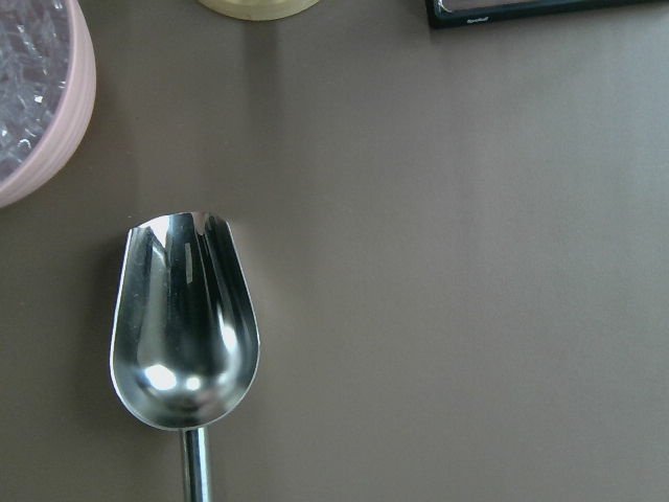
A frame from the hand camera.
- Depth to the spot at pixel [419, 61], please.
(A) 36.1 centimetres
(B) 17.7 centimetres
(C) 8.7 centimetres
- A
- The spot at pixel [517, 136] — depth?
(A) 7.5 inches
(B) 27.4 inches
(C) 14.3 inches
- C
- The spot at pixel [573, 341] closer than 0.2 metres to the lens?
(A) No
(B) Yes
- A
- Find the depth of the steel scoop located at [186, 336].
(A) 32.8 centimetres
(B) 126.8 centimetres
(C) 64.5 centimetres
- A
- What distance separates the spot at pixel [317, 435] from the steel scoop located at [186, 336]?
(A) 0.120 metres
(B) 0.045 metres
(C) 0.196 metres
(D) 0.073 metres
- A
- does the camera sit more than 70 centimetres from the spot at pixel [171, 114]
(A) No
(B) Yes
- A
